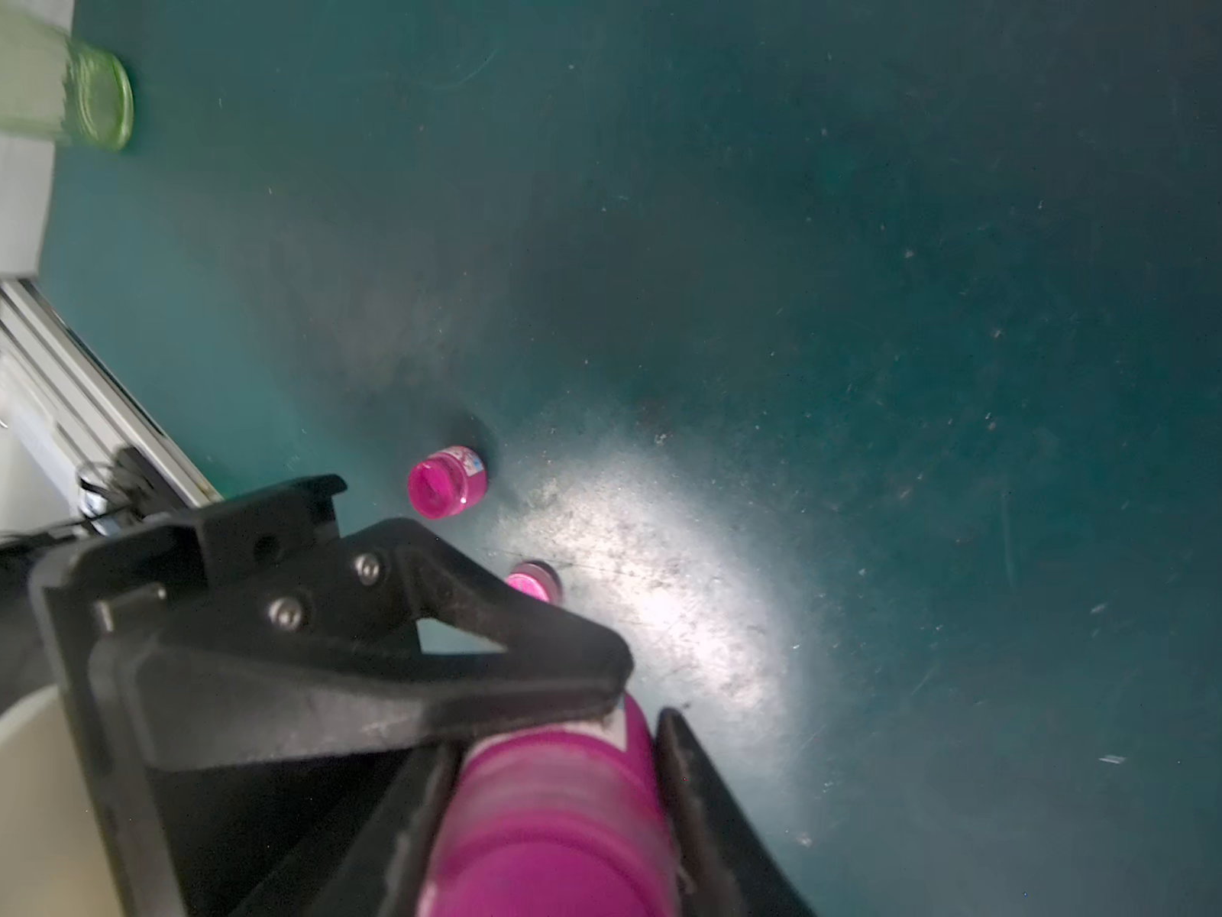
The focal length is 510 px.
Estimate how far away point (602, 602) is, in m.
0.28
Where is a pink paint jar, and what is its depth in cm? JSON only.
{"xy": [449, 479], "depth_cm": 27.5}
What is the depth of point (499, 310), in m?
0.28
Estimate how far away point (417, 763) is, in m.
0.08
